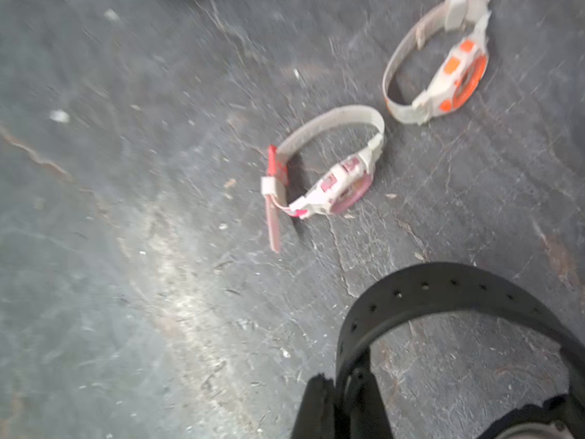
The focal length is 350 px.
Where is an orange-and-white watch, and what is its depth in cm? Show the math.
Position in the image: (462, 9)
Endpoints: (411, 29), (481, 78)
Apparent span = √((481 - 411)² + (78 - 29)²) = 85 px
Physical span ≈ 4.2 cm
Depth = focal length × physical span / apparent span = 350 × 4.2 / 85 = 17.3 cm
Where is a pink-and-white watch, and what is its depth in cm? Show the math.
Position in the image: (337, 191)
Endpoints: (295, 131), (344, 211)
Apparent span = √((344 - 295)² + (211 - 131)²) = 94 px
Physical span ≈ 4.5 cm
Depth = focal length × physical span / apparent span = 350 × 4.5 / 94 = 16.8 cm
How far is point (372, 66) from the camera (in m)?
0.188
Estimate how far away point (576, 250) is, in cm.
18.4
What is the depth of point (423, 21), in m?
0.175
